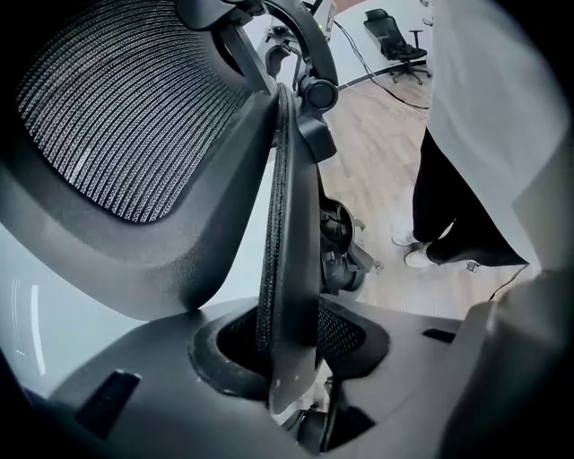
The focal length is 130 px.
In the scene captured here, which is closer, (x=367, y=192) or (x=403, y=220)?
(x=403, y=220)

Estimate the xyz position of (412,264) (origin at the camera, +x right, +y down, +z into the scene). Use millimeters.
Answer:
(758, 212, 648)

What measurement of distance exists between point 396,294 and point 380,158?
105.9cm

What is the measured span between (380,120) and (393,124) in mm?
153

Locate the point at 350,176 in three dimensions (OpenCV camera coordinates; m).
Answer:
(0.539, -0.471, 1.082)

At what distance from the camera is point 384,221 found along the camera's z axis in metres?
0.828

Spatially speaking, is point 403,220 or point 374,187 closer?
point 403,220

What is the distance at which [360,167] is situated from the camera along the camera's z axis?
1.037 meters

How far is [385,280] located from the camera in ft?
2.394

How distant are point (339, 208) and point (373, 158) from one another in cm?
103.6

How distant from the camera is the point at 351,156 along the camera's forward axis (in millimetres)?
1123

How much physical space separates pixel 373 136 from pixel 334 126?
0.558 meters

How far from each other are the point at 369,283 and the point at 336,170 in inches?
39.52

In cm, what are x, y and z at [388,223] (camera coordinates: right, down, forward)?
(68.6, -4.1, 80.6)

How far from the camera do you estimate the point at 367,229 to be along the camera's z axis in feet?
2.921

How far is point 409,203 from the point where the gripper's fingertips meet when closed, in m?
1.065

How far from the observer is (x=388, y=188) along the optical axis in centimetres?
85.4

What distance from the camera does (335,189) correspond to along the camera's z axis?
3.722 feet

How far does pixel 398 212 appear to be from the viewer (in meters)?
0.778

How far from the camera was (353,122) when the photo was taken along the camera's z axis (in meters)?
1.208

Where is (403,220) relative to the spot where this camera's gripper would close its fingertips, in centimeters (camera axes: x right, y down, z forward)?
(75.8, -11.2, 63.8)

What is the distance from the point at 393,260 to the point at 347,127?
144.3 centimetres
